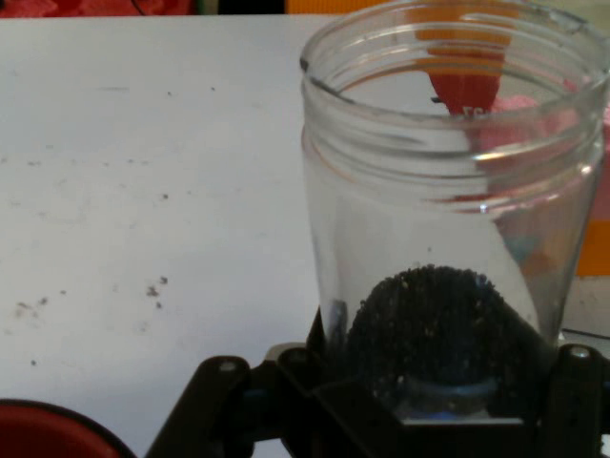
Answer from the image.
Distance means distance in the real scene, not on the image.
The direct distance between the spot at column 51, row 120 and the spot at column 237, row 308 works out to 271 mm.
When the spot at column 139, row 306 and the spot at column 239, row 216 are compared by distance to the camera, the closer is the spot at column 139, row 306.
The estimated depth of the spot at column 93, row 335 from the camera is 323 mm.
